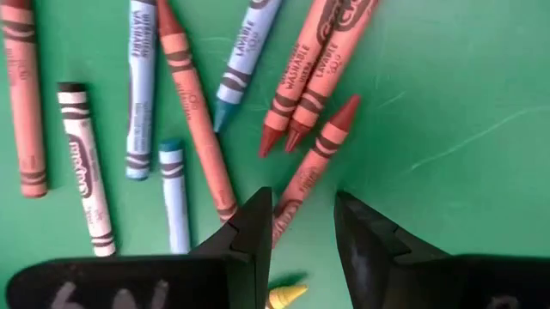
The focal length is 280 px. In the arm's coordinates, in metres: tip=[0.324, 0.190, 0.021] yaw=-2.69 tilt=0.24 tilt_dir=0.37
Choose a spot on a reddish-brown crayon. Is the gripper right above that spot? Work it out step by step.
Reddish-brown crayon: at (317, 163)
Spot straight below the gripper: (305, 203)
Gap right in the image ~ 0.004 m
Gap up in the image ~ 0.018 m
Image right, in the arm's axes = (cos(yaw), sin(yaw)) = (cos(-2.69), sin(-2.69)) = (-0.900, -0.436)
Image up, in the arm's axes = (-sin(yaw), cos(yaw)) = (0.436, -0.900)
Move = gap right * image right + gap up * image up = 0.004 * (-0.900, -0.436) + 0.018 * (0.436, -0.900) = (0.004, -0.018) m
New position = tip + move = (0.324, 0.190) + (0.004, -0.018) = (0.328, 0.172) m
Length of the move = sqrt(0.004**2 + (-0.018)**2) = 0.018 m
Lined up (within 0.02 m)? 0.018 < 0.02, so yes
